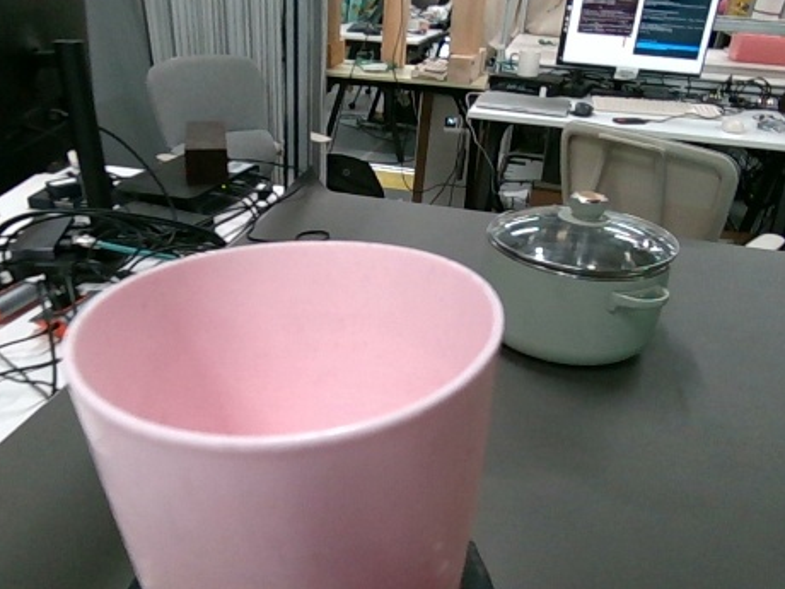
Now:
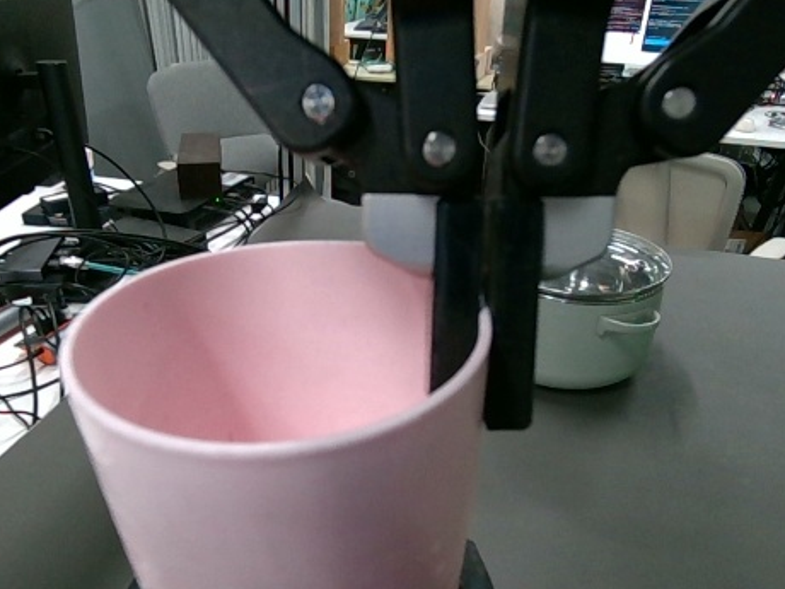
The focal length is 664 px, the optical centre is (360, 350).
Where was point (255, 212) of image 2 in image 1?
[261, 199]
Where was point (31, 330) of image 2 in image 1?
[48, 304]
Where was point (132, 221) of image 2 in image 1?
[140, 205]
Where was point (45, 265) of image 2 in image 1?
[57, 244]
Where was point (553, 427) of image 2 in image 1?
[562, 403]
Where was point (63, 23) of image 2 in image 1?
[77, 5]
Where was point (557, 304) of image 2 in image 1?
[568, 280]
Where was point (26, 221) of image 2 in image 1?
[32, 205]
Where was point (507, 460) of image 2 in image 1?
[522, 430]
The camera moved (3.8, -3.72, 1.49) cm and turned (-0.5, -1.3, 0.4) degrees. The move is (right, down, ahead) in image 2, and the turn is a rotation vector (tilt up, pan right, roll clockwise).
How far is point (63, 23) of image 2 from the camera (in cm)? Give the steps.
Match in image 1: (77, 5)
Lens distortion: small
With the camera's turn undone = (77, 5) rotated by (0.5, 1.3, -0.4) degrees = (91, 3)
Parallax in x = 91 − 63 = 28 px
Pixels from centre = 91 − 360 = -269 px
Depth = (focal length × move right − pixels from centre × move ahead) ÷ parallax = (664 × 3.8 − (-269) × 1.49) ÷ 28 = (2523.2 − (-400.81)) ÷ 28 = 2924.01 ÷ 28 = 104.4 cm
